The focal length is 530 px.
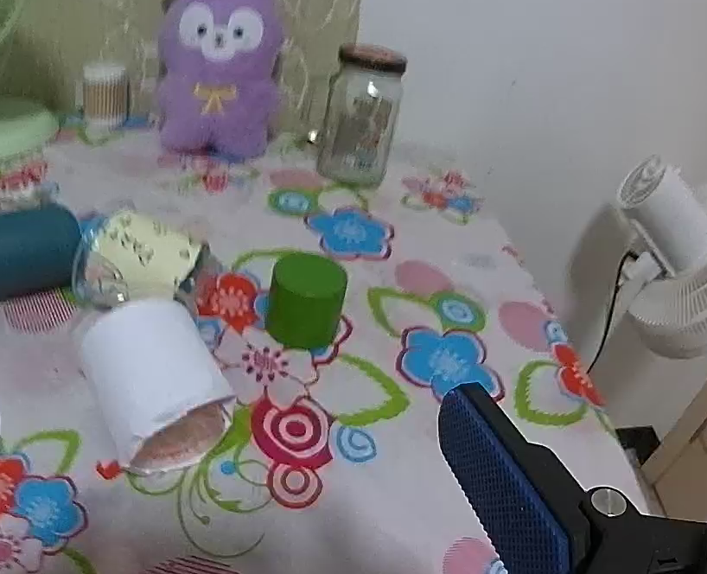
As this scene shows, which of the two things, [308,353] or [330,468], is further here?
[308,353]

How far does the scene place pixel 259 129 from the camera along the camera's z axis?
55.5 centimetres

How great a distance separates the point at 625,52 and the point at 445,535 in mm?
700

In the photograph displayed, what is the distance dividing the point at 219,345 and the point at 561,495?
280 mm

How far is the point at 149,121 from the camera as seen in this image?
1.993 ft

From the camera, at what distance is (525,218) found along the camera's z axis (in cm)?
79.5

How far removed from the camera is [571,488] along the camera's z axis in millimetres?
83

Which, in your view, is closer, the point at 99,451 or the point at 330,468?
the point at 99,451

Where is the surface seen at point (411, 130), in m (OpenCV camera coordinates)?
(0.083, -0.203, 0.687)

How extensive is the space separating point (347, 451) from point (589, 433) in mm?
180

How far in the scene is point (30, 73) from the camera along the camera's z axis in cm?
54.9

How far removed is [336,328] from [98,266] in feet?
0.546

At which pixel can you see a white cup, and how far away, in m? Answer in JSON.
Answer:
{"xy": [156, 379], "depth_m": 0.225}

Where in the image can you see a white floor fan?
(691, 252)

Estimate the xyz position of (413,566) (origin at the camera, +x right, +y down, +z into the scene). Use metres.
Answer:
(0.037, 0.139, 0.242)

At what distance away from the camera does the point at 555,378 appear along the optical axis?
0.383m

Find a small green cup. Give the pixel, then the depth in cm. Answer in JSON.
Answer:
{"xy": [305, 295], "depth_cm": 32.5}

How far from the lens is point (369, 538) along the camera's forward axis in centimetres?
25.0

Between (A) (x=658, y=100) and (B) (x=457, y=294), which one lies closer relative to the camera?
(B) (x=457, y=294)

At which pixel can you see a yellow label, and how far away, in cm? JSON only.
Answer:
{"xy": [139, 259], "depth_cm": 29.4}

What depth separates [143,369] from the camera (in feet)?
0.748
